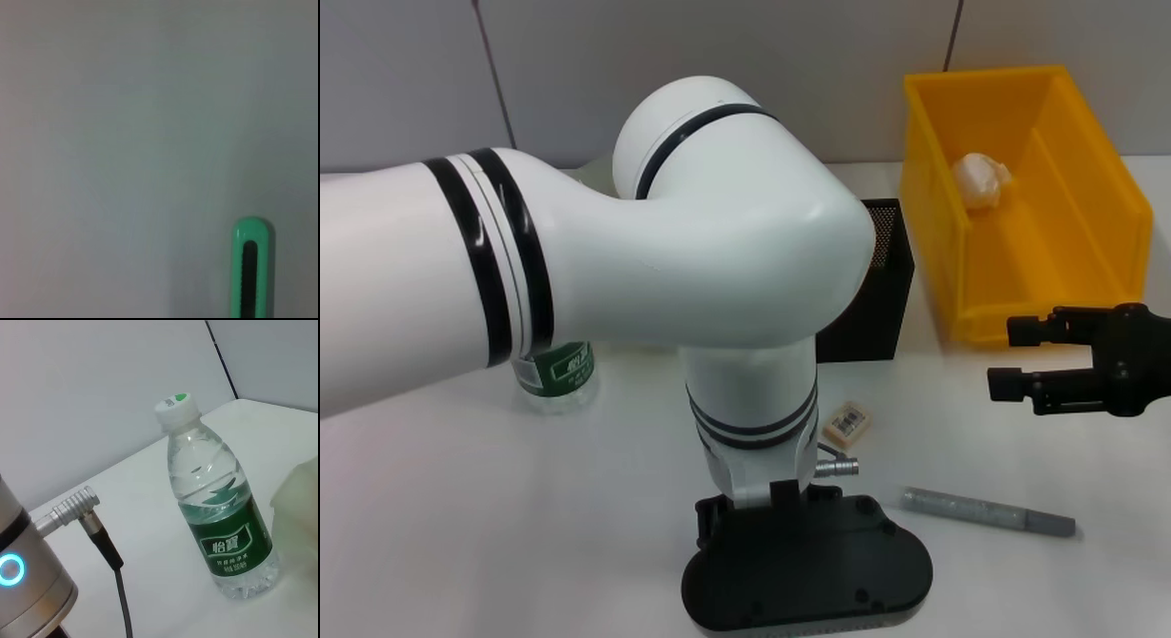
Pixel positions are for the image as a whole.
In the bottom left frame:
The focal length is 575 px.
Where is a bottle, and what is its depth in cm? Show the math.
Pixel: (219, 501)
Endpoints: (174, 398), (255, 595)
Size in pixels = sqrt((255 - 174)^2 + (595 - 398)^2) = 213 px
True size: about 17.8 cm
Depth = focal length * true size / size in pixels = 575 * 17.8 / 213 = 48.1 cm
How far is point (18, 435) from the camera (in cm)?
86.9
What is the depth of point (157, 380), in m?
0.945
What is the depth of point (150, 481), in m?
0.810
